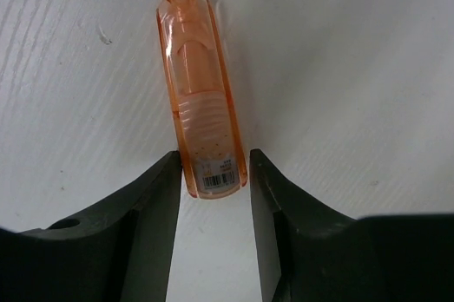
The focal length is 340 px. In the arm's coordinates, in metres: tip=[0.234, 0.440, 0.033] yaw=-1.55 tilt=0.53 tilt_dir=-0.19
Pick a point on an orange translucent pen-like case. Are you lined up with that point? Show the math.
Orange translucent pen-like case: pixel (201, 100)
Going straight down, the gripper lands at: (215, 157)
Error right in the picture ≈ -0.005 m
Error up in the picture ≈ 0.030 m
Picture right, in the arm's axes = (cos(yaw), sin(yaw)) = (cos(-1.55), sin(-1.55)) = (0.021, -1.000)
Picture up, in the arm's axes = (-sin(yaw), cos(yaw)) = (1.000, 0.021)
Move = error right × picture right + error up × picture up = -0.005 × (0.021, -1.000) + 0.030 × (1.000, 0.021) = (0.030, 0.006) m
Target = tip + move = (0.234, 0.440) + (0.030, 0.006) = (0.264, 0.446) m
Distance to move = √(0.030² + 0.006²) = 0.031 m
Lined up (within 0.02 m)? 0.031 ≥ 0.02, so no
